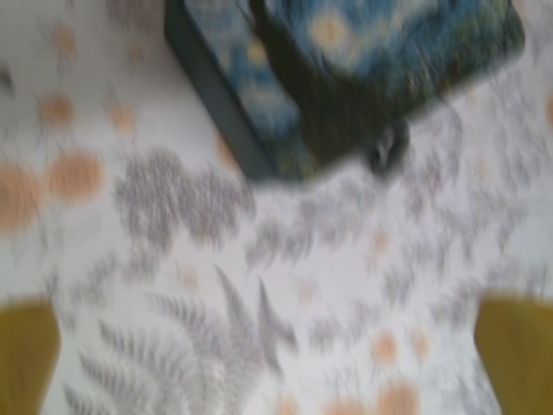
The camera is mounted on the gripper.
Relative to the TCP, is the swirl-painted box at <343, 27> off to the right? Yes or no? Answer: yes
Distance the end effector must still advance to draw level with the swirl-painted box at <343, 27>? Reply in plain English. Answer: Estimated 0.153 metres.
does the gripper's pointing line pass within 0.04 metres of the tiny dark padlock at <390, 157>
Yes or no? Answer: no
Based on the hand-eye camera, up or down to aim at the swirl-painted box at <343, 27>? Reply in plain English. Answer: Should be up.
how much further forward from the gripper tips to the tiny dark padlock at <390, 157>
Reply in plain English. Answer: 0.169 metres or so.
